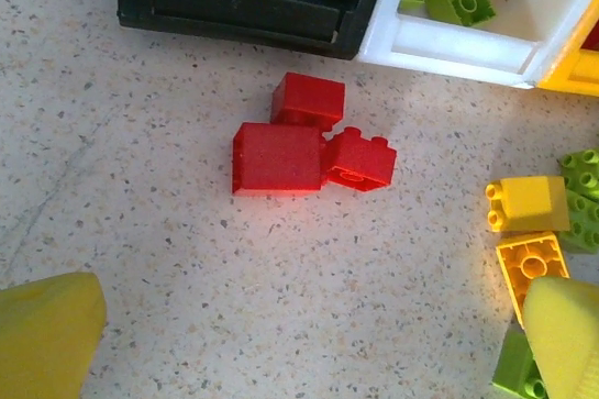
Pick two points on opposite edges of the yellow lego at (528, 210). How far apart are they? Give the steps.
Real size ≈ 3.2 cm
Opposite edges: (528, 177), (528, 231)
Apparent size = 231 − 177 = 54 px
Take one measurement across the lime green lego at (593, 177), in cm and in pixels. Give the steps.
Real size ≈ 3.2 cm
Opposite edges: (593, 150), (593, 199)
Apparent size = 199 − 150 = 49 px
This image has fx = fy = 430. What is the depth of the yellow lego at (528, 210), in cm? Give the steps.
Distance = focal length × real size ÷ apparent size = 430 × 3.2 ÷ 54 = 25.5 cm
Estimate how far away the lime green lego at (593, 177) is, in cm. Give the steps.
Distance = focal length × real size ÷ apparent size = 430 × 3.2 ÷ 49 = 28.1 cm
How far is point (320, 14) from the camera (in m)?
0.214
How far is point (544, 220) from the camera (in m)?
0.243
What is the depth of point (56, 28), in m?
0.215
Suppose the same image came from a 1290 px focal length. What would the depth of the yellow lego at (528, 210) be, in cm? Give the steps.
Distance = focal length × real size ÷ apparent size = 1290 × 3.2 ÷ 54 = 76.4 cm
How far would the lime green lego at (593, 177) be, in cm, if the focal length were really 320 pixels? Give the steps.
Distance = focal length × real size ÷ apparent size = 320 × 3.2 ÷ 49 = 20.9 cm
